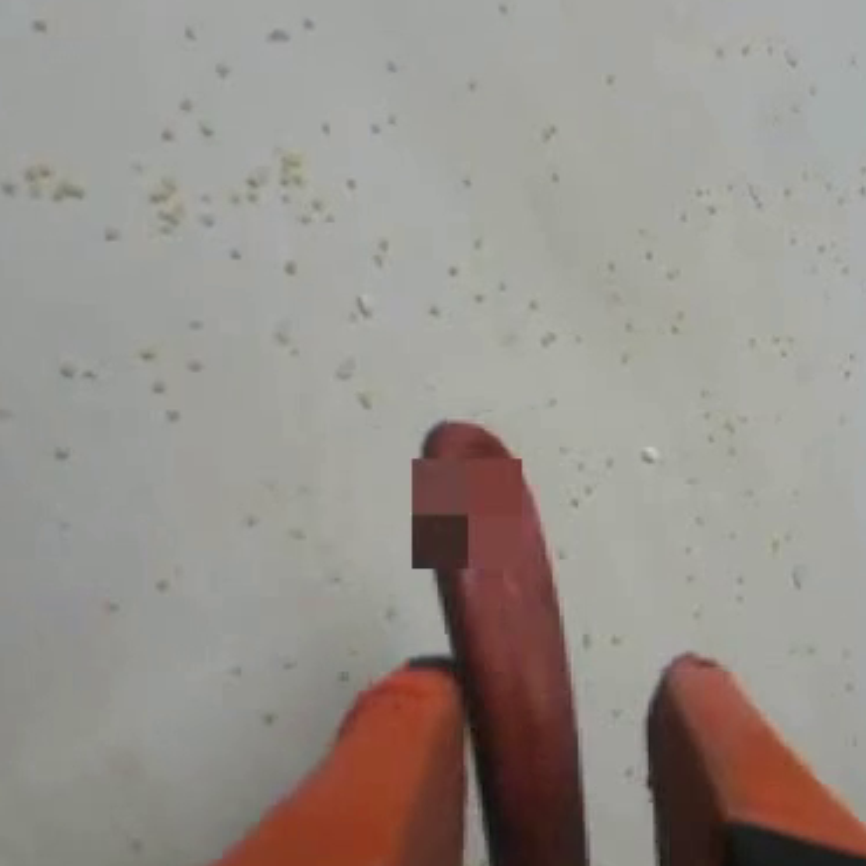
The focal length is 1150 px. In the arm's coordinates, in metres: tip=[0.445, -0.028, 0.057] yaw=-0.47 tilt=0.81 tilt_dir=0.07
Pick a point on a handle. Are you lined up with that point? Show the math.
Handle: pixel (525, 792)
Where the gripper would land, going straight down: (536, 729)
Error right in the image ≈ -0.001 m
Error up in the image ≈ -0.006 m
Image right, in the arm's axes = (cos(yaw), sin(yaw)) = (cos(-0.47), sin(-0.47)) = (0.892, -0.453)
Image up, in the arm's axes = (-sin(yaw), cos(yaw)) = (0.453, 0.892)
Move = error right × image right + error up × image up = -0.001 × (0.892, -0.453) + (-0.006) × (0.453, 0.892) = (-0.004, -0.005) m
Target = tip + move = (0.445, -0.028) + (-0.004, -0.005) = (0.441, -0.033) m
Distance to move = √((-0.004)² + (-0.005)²) = 0.006 m
Lined up (within 0.02 m)? 0.006 < 0.02, so yes
